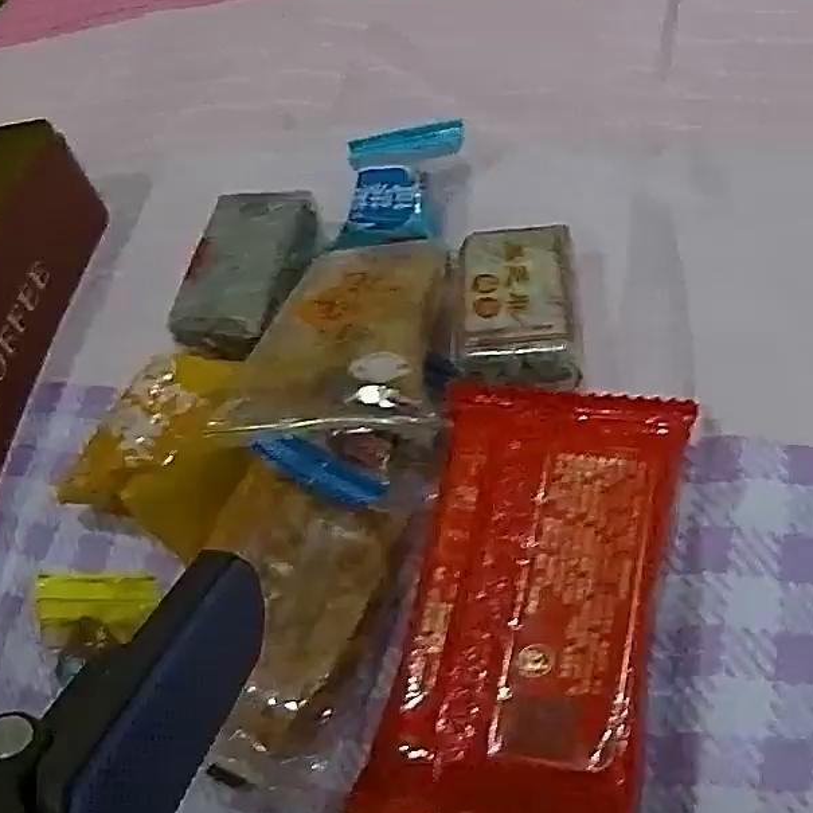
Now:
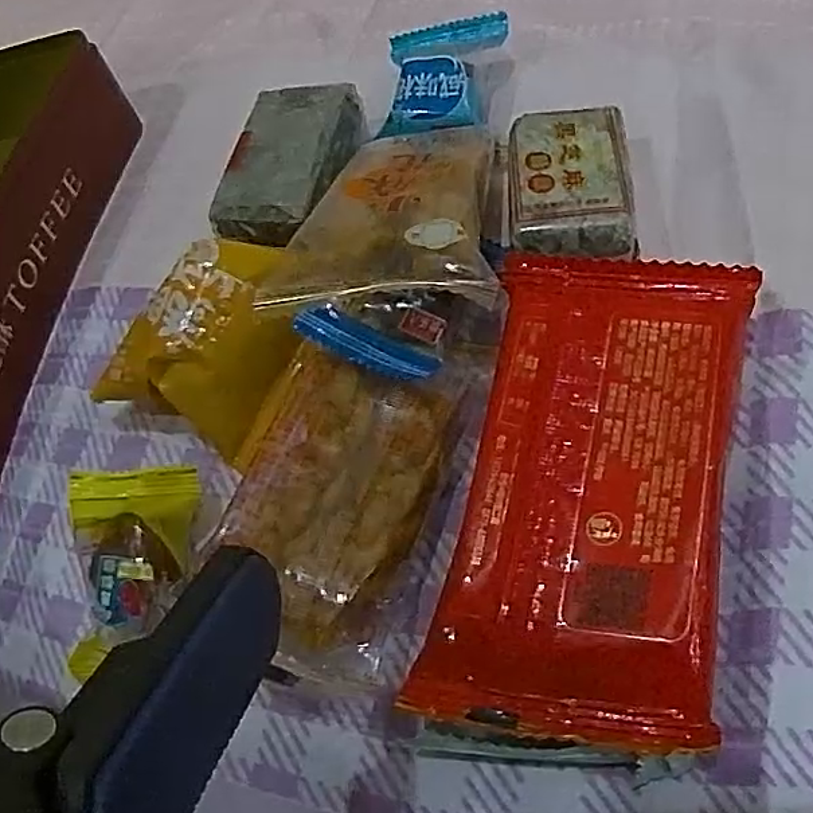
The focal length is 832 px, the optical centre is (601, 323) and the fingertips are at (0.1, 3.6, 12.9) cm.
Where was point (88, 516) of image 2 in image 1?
[53, 616]
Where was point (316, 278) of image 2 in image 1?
[266, 405]
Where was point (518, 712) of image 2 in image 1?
out of view
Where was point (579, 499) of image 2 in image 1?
[513, 631]
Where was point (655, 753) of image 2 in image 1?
out of view
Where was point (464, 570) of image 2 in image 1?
[402, 695]
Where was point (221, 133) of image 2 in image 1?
[181, 235]
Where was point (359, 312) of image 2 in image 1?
[309, 434]
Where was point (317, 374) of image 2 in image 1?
[269, 493]
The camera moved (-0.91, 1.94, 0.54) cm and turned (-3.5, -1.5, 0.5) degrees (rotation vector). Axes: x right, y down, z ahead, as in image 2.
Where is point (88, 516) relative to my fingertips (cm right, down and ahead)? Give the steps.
Match in image 1: (53, 616)
Lens distortion: too large to triangulate
Depth ≈ 18.0 cm
Right of the camera ≈ -13.2 cm
Down from the camera ≈ 5.0 cm
Offset = (right, down, depth) − fingertips = (-13.2, 5.0, 18.0) − (0.1, 3.6, 12.9) = (-13.3, 1.4, 5.1) cm
If I closed now, would that point be between the fingertips? no
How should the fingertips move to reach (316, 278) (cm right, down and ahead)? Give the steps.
Match in image 1: (266, 405)
Lens distortion: too large to triangulate
Depth ≈ 17.8 cm
Right of the camera ≈ -6.4 cm
Down from the camera ≈ -1.0 cm
Offset = (right, down, depth) − fingertips = (-6.4, -1.0, 17.8) − (0.1, 3.6, 12.9) = (-6.5, -4.6, 4.9) cm
If I closed now, would that point be between the fingertips? no
